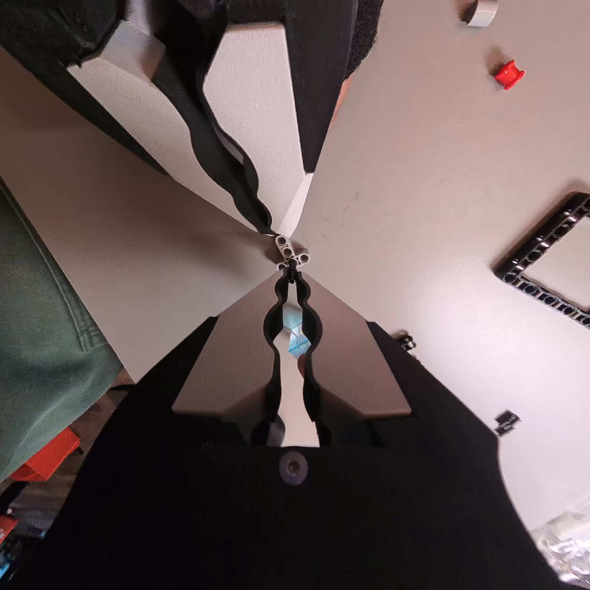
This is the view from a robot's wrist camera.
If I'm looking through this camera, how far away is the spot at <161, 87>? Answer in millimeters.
It's roughly 68 mm from the lens.

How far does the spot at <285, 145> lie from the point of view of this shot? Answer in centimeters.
The camera is 7.8 cm from the spot at <285, 145>.

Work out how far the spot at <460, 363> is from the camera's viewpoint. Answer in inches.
Looks like 7.7 in.

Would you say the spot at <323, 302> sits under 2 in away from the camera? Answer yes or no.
no

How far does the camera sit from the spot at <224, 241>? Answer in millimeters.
Maybe 164 mm.

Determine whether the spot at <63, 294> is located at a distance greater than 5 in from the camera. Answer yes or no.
yes

